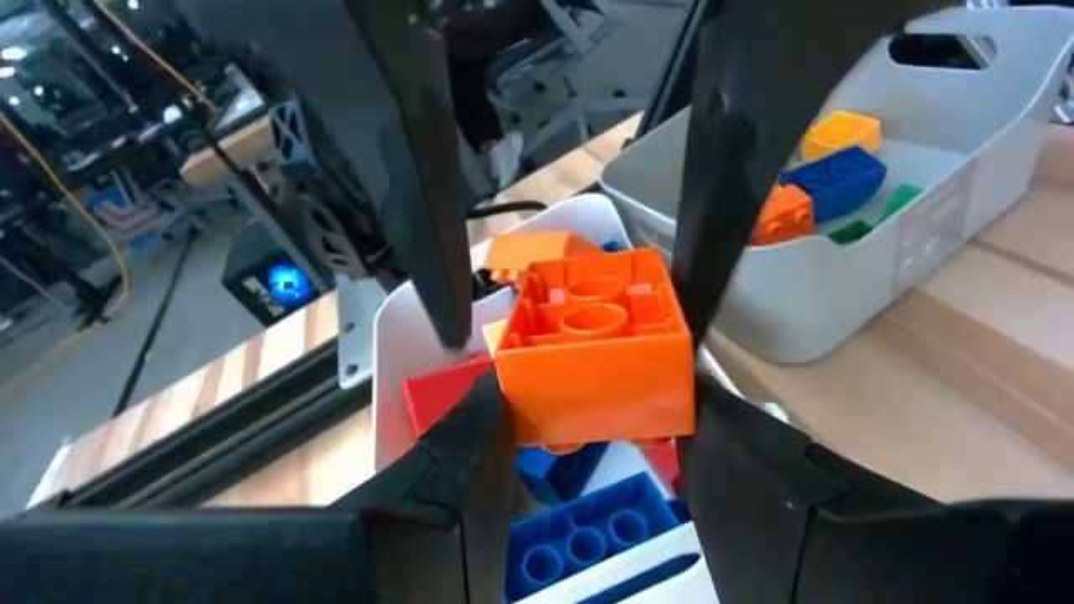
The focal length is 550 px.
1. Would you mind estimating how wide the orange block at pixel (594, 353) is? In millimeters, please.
The orange block at pixel (594, 353): about 32 millimeters.
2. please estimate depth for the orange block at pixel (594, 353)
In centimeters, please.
I'd estimate 8.9 centimeters.
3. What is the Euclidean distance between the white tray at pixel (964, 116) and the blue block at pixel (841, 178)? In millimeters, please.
73 millimeters or so.
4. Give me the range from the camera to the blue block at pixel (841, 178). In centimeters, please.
Roughly 29.9 centimeters from the viewpoint.
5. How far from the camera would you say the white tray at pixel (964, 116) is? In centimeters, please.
Depth: 29.5 centimeters.
